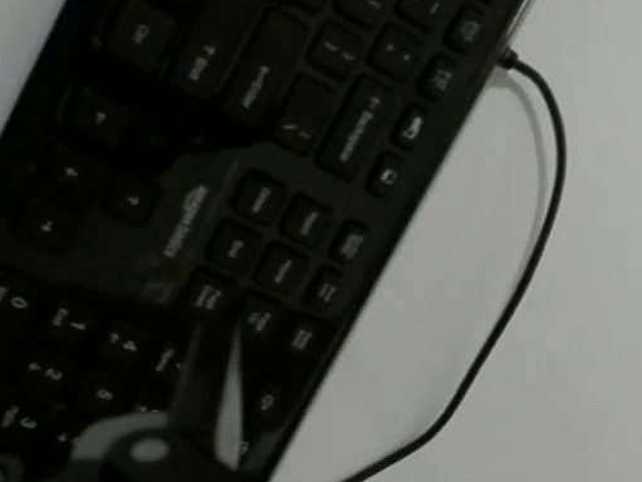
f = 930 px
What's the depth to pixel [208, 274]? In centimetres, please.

31.7 cm

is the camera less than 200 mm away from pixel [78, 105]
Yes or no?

no

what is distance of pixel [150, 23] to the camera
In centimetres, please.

29.2 cm

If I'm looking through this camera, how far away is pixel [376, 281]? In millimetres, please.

342 mm

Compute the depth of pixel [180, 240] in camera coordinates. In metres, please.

0.313 m

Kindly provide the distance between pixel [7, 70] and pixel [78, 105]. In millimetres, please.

26 mm

